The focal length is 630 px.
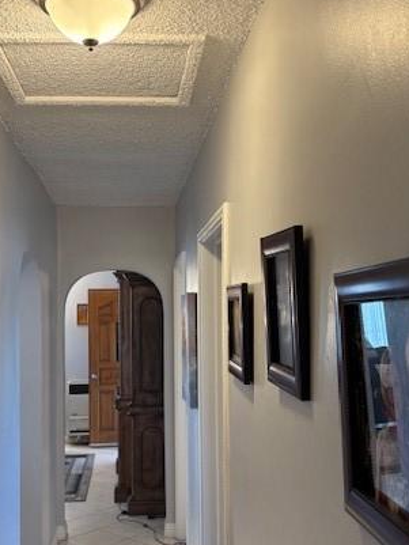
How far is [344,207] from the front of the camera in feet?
3.35

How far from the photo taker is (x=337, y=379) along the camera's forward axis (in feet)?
3.41

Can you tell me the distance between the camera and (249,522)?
70.4 inches

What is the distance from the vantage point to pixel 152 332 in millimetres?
5231

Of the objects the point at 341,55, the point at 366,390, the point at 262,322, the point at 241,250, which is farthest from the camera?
the point at 241,250

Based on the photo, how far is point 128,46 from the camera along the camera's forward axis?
6.33ft

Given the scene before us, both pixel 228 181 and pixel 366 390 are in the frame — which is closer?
pixel 366 390

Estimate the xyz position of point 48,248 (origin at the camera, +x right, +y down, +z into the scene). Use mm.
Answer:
(-1018, -158, 4098)

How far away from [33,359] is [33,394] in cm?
22

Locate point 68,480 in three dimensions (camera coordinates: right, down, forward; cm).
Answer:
(-139, 213, 630)

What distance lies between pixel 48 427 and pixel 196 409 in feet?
3.90

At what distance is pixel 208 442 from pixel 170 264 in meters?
1.98

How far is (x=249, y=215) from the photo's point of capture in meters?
1.83

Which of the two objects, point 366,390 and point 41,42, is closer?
point 366,390

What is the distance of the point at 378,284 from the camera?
0.81m

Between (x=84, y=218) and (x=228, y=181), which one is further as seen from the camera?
(x=84, y=218)

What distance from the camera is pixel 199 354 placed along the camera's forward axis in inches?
124

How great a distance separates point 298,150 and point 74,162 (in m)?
2.18

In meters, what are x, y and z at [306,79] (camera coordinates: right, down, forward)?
(0.19, -0.36, 1.25)

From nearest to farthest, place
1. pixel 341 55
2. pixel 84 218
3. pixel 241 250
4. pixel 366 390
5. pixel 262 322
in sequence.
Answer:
pixel 366 390 → pixel 341 55 → pixel 262 322 → pixel 241 250 → pixel 84 218

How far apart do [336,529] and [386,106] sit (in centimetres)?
67

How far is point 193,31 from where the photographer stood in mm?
1840

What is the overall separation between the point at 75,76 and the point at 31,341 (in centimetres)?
208
